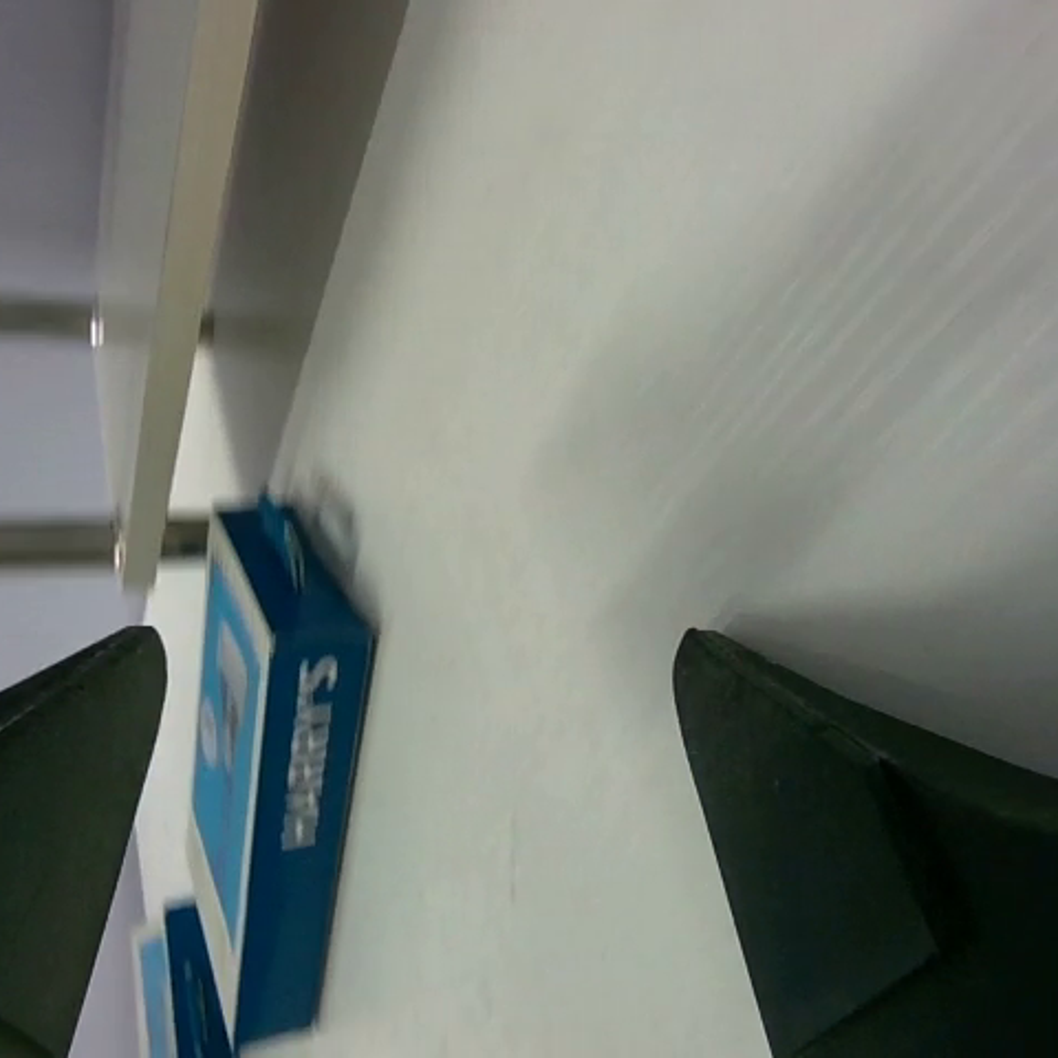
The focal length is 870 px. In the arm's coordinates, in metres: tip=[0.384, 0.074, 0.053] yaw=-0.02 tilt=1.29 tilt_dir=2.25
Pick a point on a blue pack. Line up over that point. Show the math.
Blue pack: at (285, 671)
Spot straight below the gripper: (616, 620)
Error right in the picture ≈ -0.125 m
Error up in the picture ≈ -0.032 m
Picture right, in the arm's axes = (cos(yaw), sin(yaw)) = (cos(-0.02), sin(-0.02)) = (1.000, -0.020)
Picture up, in the arm's axes = (-sin(yaw), cos(yaw)) = (0.020, 1.000)
Move = error right × picture right + error up × picture up = -0.125 × (1.000, -0.020) + (-0.032) × (0.020, 1.000) = (-0.126, -0.030) m
Goal = tip + move = (0.384, 0.074) + (-0.126, -0.030) = (0.258, 0.044) m
Length of the move = √((-0.126)² + (-0.030)²) = 0.130 m
Lined up before moving (within 0.02 m)? 0.130 ≥ 0.02, so no
